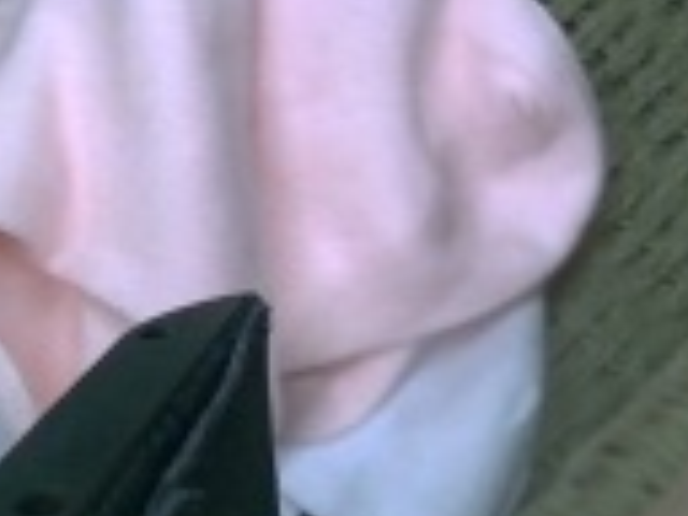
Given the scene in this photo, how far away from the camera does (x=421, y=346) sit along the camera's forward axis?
229 millimetres

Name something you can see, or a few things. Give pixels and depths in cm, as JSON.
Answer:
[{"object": "pink sock", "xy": [309, 137], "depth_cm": 22.4}]

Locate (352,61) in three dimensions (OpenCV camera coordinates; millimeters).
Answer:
(2, -37, 226)

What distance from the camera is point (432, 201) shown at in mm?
226

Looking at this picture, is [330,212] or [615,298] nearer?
[330,212]

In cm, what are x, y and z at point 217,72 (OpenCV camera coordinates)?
(-2.1, -3.3, 21.4)

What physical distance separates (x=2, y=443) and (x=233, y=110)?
0.074 metres

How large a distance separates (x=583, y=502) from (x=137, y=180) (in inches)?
4.13

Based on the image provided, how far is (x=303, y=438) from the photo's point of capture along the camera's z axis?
0.747 ft

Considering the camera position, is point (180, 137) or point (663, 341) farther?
point (663, 341)

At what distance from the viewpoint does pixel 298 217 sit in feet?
0.731

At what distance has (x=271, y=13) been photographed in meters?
0.227

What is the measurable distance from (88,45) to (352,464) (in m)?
0.091

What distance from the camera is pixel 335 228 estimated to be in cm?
22.2

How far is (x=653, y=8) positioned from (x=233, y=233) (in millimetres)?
126

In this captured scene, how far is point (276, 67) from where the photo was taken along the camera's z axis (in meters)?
0.226

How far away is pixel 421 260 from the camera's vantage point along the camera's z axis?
0.223 metres
